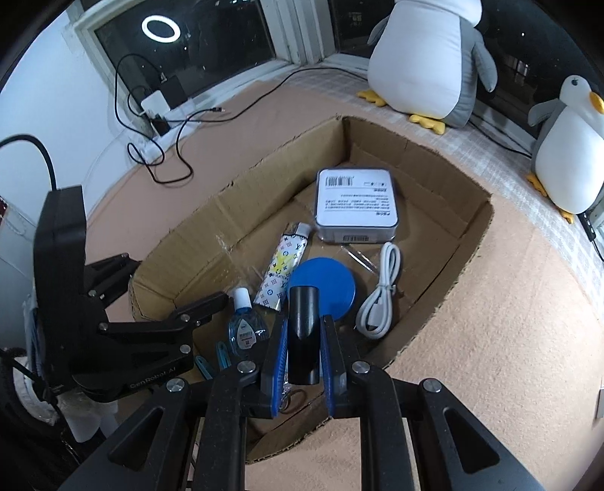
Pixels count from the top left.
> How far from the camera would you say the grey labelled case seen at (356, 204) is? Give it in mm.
184mm
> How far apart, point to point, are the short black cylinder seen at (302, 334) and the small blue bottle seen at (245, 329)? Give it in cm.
6.8cm
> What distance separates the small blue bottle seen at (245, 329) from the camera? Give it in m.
0.163m
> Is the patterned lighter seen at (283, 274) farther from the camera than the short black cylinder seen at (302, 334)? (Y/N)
Y
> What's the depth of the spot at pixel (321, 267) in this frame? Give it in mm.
173mm
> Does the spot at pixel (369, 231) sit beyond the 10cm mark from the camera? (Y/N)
Y
